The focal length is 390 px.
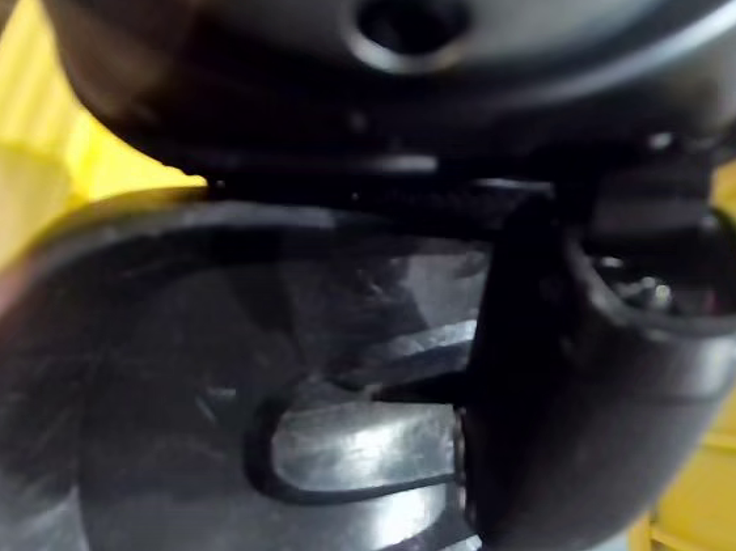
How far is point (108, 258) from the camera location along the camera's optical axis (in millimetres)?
66

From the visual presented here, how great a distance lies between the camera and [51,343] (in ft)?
0.241

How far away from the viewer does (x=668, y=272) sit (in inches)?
1.62

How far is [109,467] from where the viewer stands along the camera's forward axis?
0.104m

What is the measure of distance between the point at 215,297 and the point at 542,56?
0.265 feet

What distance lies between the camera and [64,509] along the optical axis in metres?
0.101

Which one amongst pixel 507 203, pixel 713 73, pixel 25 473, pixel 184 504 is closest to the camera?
pixel 713 73

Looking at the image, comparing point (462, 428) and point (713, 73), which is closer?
point (713, 73)

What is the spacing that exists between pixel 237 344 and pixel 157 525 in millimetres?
68

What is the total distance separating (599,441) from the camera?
4.6 cm

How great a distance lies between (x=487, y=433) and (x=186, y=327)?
0.073m

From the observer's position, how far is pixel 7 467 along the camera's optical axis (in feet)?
0.257

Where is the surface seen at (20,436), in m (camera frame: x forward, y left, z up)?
(0.079, 0.068, -0.032)

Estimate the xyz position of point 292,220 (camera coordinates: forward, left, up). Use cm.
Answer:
(6.7, 1.2, 0.9)

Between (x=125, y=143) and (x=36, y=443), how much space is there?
0.215 ft

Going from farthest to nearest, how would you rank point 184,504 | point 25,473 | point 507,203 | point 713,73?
point 184,504
point 25,473
point 507,203
point 713,73

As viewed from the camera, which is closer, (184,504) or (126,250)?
(126,250)

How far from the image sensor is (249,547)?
0.128 meters

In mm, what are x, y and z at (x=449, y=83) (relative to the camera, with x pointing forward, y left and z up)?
(44, -9, 21)

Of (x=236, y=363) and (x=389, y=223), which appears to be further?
(x=236, y=363)

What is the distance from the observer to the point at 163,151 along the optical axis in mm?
67

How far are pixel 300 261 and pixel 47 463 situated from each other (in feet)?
0.246

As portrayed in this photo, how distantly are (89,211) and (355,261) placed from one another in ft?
0.160
